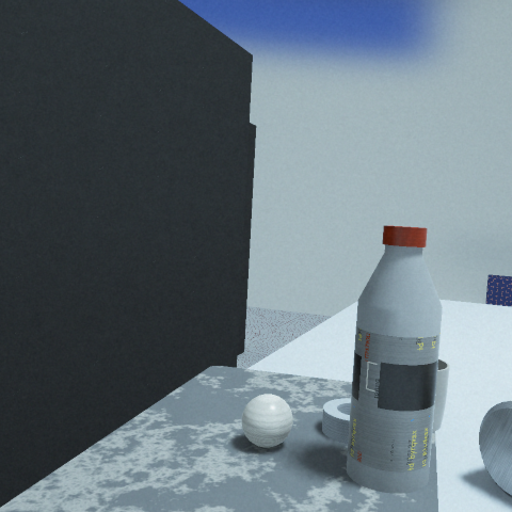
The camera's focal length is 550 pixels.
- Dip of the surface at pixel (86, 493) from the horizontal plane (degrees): 0
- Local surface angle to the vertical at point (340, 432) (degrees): 0
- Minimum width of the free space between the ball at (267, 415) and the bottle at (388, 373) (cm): 5
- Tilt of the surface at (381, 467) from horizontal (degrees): 89
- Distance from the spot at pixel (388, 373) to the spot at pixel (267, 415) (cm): 11
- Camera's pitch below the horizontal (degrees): 5
